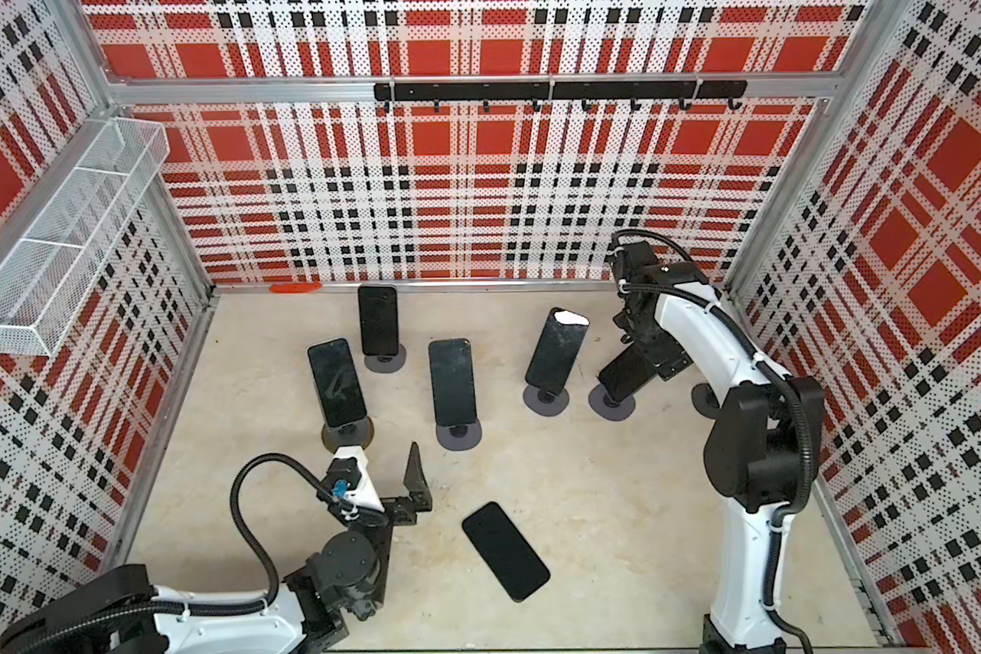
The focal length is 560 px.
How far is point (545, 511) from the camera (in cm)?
91.4
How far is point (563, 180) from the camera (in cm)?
108.8
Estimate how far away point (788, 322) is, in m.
1.096
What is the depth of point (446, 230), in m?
1.182
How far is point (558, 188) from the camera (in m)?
1.100
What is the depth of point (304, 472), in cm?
66.4
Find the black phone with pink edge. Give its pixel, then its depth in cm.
(561, 341), 97.0 cm
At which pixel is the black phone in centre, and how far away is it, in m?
(453, 387), 0.938 m
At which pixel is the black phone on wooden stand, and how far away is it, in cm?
(334, 367), 91.8 cm
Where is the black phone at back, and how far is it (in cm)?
(379, 306), 101.1 cm
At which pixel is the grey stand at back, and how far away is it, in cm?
(383, 363), 110.5 cm
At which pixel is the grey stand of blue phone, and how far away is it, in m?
(604, 406), 1.034 m
